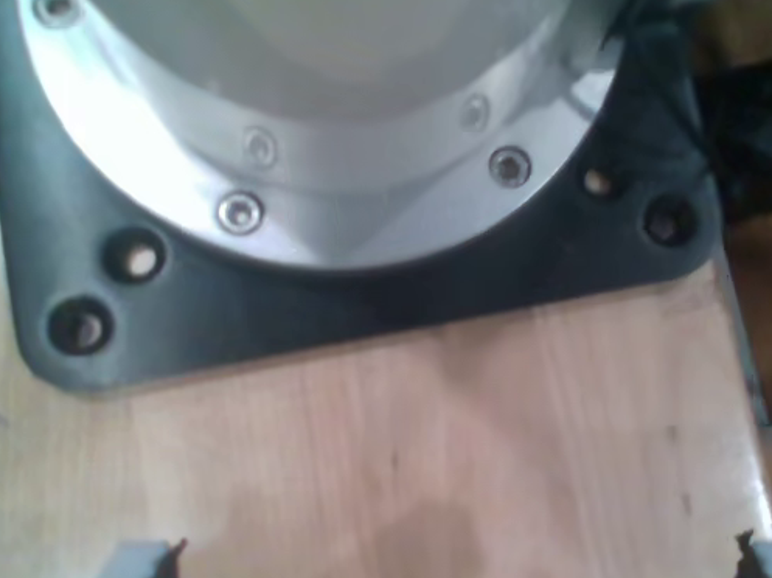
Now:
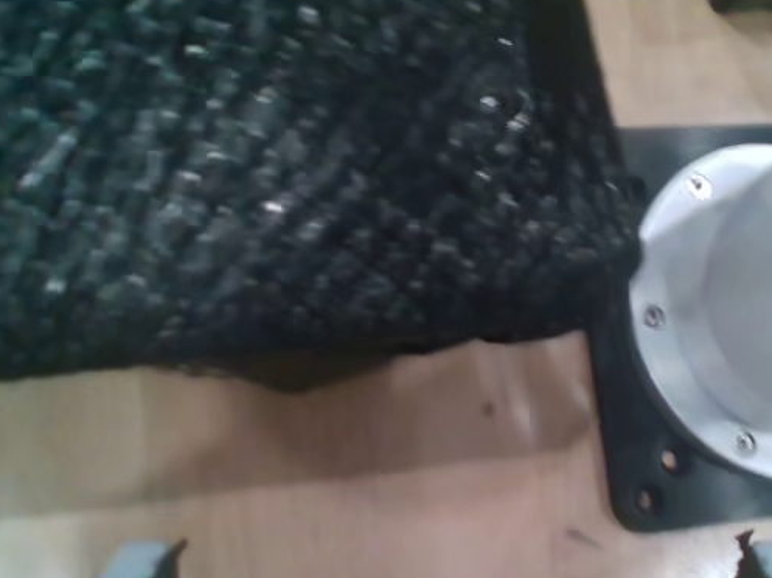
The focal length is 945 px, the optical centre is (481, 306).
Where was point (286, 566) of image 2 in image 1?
out of view
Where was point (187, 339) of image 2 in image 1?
out of view
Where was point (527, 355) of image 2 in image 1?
out of view
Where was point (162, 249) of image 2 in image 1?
out of view
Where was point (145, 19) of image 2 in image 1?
out of view
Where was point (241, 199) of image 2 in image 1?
out of view
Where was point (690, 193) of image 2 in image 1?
out of view
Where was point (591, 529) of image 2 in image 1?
out of view
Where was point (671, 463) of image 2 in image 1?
[143, 267]
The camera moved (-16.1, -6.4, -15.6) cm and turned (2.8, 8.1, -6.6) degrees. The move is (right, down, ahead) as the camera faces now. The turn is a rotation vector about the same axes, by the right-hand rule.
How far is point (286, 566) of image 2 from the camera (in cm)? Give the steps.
Match in image 1: out of view, so can't triangulate
Depth by eye ~ 29.7 cm
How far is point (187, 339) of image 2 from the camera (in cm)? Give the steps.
Match in image 1: out of view, so can't triangulate
Depth by eye ~ 20.9 cm
